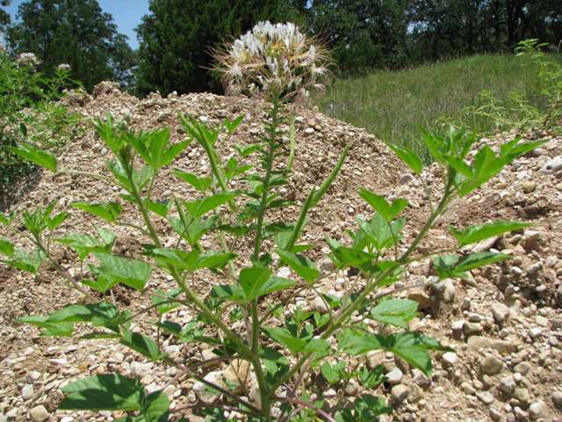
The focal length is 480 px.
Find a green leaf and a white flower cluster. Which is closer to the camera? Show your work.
Green leaf: pixel (104, 394), depth ≈ 39.1 cm
White flower cluster: pixel (274, 62), depth ≈ 50.3 cm
Depths: 39.1 < 50.3
Closer to the camera: green leaf
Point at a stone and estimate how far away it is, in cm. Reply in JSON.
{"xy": [491, 345], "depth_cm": 58.4}
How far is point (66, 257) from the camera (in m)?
0.82
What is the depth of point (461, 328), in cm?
60.8
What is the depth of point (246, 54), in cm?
52.6
